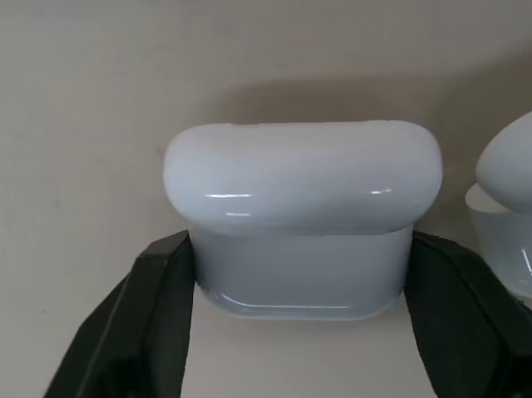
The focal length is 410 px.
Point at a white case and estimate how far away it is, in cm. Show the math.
Position in the image: (302, 222)
Endpoints: (190, 224), (418, 218)
Size in the image = √((418 − 190)² + (224 − 218)²) = 228 px
True size ≈ 4.3 cm
Depth = focal length × true size / size in the image = 410 × 4.3 / 228 = 7.7 cm
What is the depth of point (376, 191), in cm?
6.9
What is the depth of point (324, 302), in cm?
9.1
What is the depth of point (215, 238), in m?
0.09
